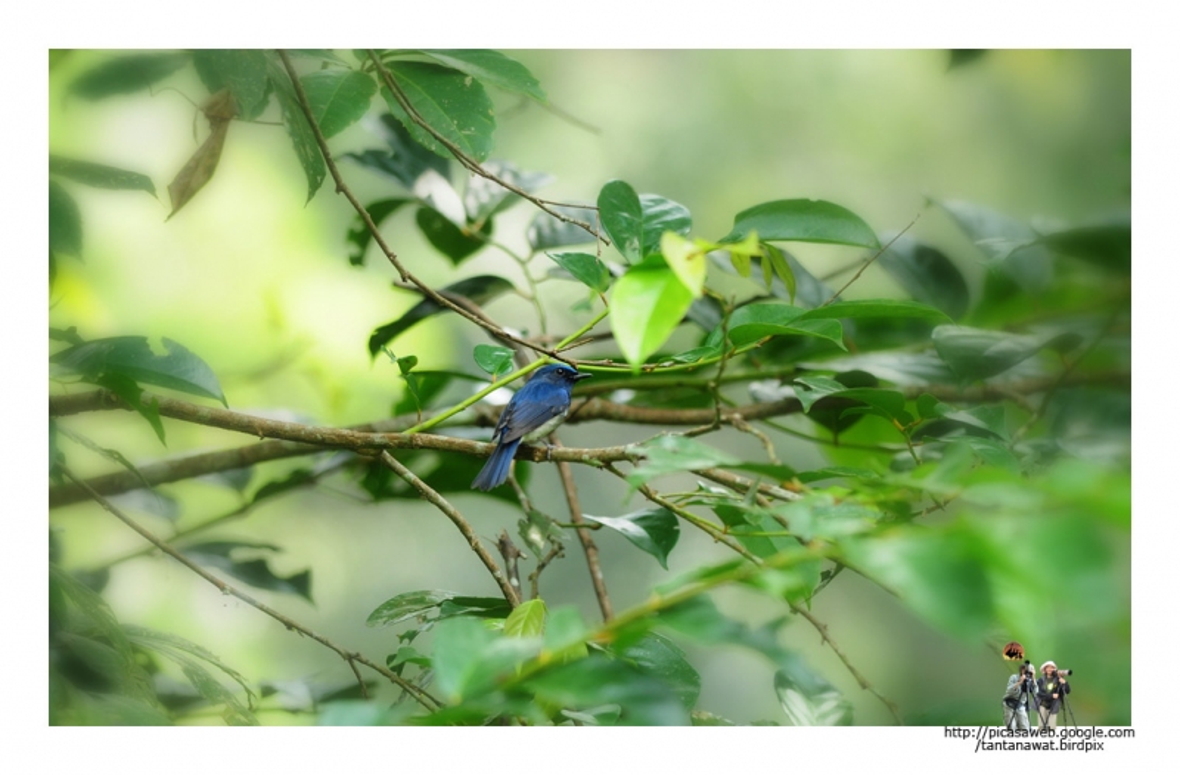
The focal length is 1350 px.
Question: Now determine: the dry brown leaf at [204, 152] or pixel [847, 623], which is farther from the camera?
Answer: Pixel [847, 623] is further away.

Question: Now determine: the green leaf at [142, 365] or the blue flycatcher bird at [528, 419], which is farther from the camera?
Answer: The blue flycatcher bird is further away.

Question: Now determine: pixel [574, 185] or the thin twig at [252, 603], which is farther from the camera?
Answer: Pixel [574, 185] is further away.

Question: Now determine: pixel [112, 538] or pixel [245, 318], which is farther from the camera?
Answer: Pixel [245, 318] is further away.

